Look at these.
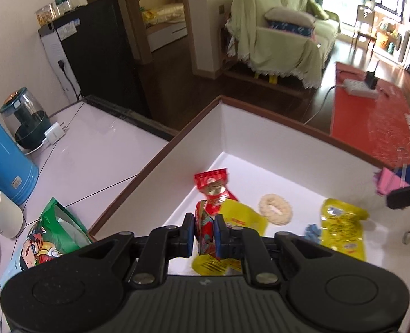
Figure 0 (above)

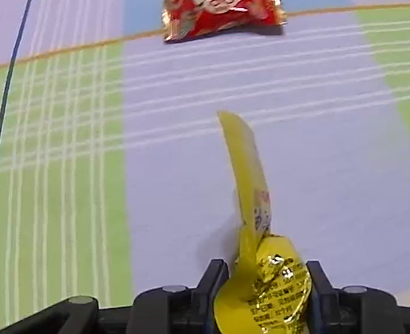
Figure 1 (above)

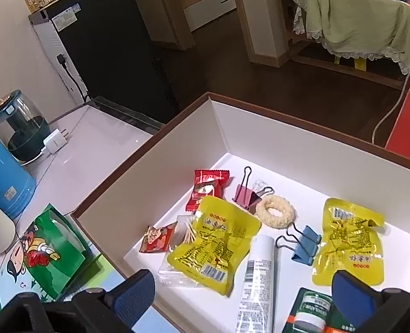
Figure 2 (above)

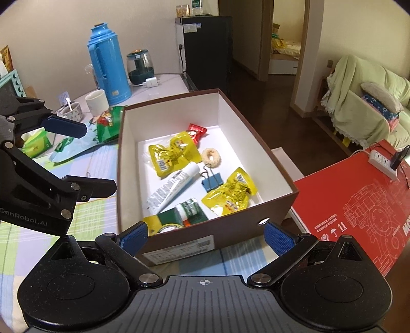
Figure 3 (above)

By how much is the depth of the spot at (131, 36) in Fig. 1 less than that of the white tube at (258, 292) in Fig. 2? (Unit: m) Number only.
0.06

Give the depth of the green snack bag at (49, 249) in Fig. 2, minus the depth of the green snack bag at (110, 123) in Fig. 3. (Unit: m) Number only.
-0.09

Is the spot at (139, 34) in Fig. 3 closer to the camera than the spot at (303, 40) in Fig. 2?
Yes.

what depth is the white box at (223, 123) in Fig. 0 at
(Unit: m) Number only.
0.32

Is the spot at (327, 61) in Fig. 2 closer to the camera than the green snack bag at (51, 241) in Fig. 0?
No.

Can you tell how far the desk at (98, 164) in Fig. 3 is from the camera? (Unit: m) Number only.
0.46

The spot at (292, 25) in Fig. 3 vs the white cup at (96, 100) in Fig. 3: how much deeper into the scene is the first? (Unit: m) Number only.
2.15

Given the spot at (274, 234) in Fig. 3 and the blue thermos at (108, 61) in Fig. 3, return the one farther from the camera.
blue thermos at (108, 61) in Fig. 3

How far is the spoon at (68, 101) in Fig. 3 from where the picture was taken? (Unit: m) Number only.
0.61

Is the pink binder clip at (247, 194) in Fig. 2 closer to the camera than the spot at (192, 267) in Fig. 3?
No.

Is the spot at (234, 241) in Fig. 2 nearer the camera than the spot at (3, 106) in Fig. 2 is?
Yes.

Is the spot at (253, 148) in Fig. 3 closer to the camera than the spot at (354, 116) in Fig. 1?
No.

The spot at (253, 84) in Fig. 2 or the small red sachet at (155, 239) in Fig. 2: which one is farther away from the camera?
spot at (253, 84) in Fig. 2

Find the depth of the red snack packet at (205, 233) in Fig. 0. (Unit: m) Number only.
0.14

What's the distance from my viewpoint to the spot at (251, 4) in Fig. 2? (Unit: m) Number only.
1.88

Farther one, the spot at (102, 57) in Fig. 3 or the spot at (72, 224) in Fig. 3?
spot at (102, 57) in Fig. 3

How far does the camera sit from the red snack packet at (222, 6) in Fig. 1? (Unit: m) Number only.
0.23

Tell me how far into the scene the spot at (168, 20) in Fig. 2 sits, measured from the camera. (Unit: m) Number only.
2.61

